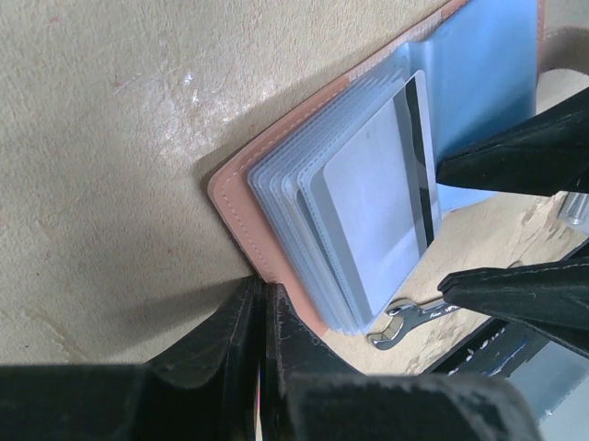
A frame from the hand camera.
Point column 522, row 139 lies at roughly 15.5 centimeters from the camera.
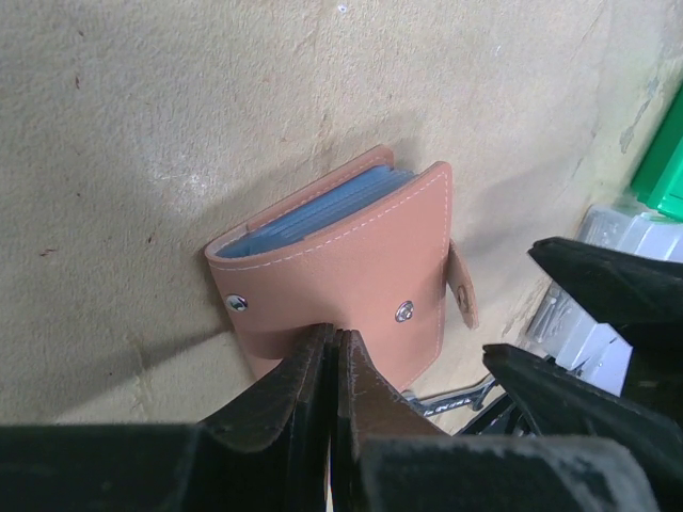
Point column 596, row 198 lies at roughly 35.8 centimeters from the camera.
